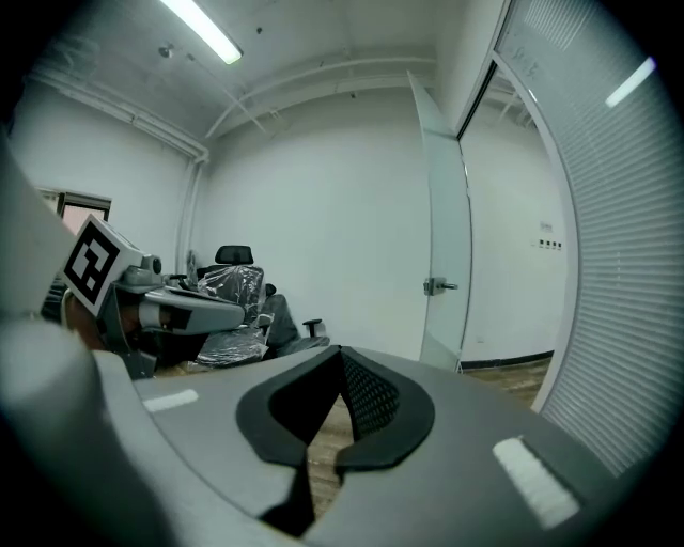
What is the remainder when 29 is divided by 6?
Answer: The remainder is 5.
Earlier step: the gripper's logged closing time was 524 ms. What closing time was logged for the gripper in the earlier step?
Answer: 524 ms
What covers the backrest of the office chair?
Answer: Clear plastic wrapping
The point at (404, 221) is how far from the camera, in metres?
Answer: 1.36 m
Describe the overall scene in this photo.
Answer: A wide fisheye view shows a plain room with pale walls, exposed ceiling pipes and a bright strip light. A gripper with dark-edged jaws fills the foreground, with an office chair and a device bearing a black-and-white marker on the left. On the right, a glass door stands open beside a panel with horizontal blinds.
